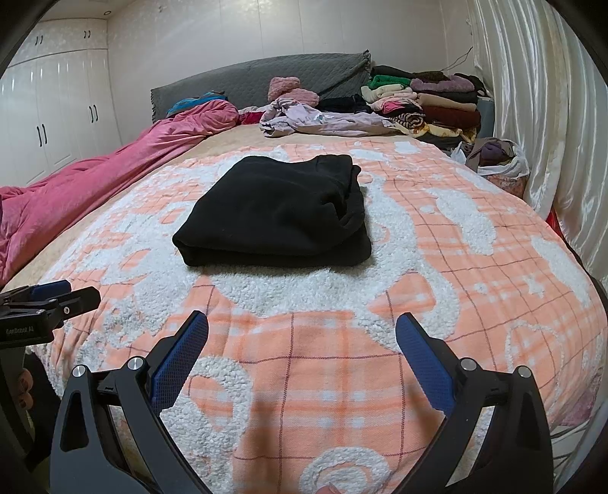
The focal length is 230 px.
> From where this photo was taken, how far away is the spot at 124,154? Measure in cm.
67.6
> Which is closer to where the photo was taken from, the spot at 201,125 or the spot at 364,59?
spot at 201,125
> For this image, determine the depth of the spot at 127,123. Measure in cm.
189.8
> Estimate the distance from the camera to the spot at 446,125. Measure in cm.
129.0
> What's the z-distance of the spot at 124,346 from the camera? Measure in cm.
16.1
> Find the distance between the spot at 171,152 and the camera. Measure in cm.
89.1
